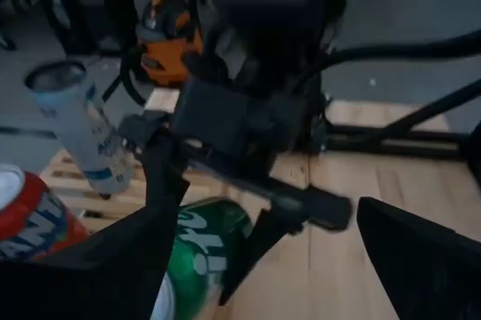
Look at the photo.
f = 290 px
Prompt: Starting your eye at the green aluminium can near (x=214, y=221) in the image and moving it to the slim can near (x=60, y=84), does your gaze move left or right?
Response: left

Prompt: From the camera's view, to catch the slim can near (x=60, y=84) before it topples sideways into the green aluminium can near (x=214, y=221), put the support on its left or right side?
Response: right

Prompt: Under the convention that brightness falls off with distance from the lens in a depth image, which object shows up more brightly, the slim can near (x=60, y=84) or the green aluminium can near (x=214, y=221)?
Response: the green aluminium can

